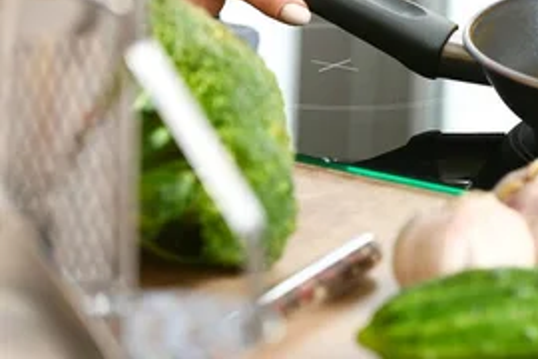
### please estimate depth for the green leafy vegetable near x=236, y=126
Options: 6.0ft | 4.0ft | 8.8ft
4.0ft

